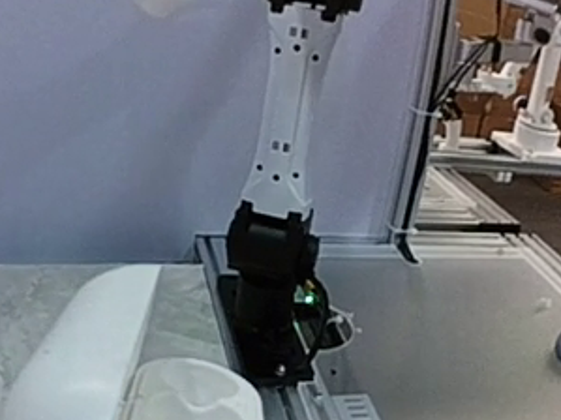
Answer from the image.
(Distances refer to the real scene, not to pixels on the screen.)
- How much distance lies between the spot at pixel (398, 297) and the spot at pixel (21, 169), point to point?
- 19.8 inches
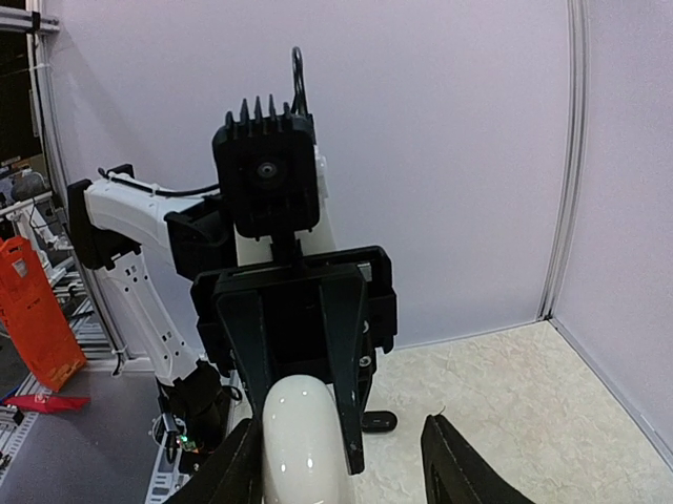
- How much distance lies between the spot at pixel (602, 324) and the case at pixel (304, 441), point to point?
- 29.8 inches
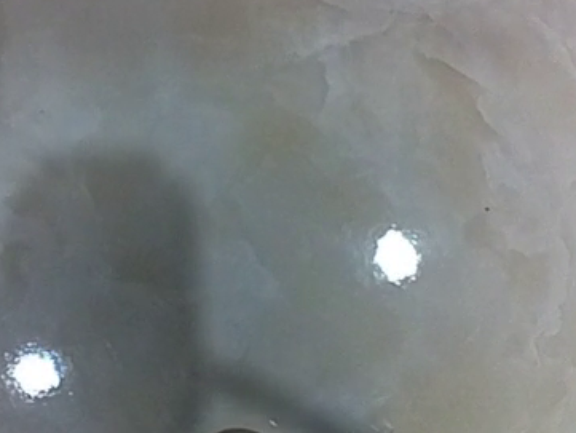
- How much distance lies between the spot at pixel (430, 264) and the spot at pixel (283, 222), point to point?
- 1.2 inches
